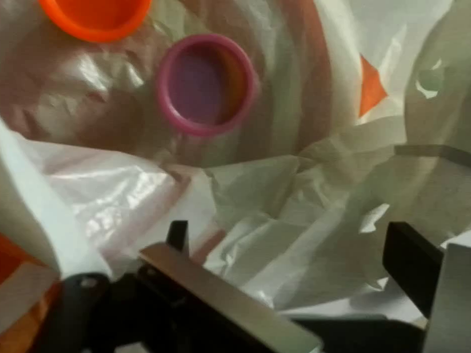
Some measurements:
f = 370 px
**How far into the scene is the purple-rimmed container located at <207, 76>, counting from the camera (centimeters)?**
19.3 cm.

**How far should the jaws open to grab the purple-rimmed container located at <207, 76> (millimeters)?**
52 mm.

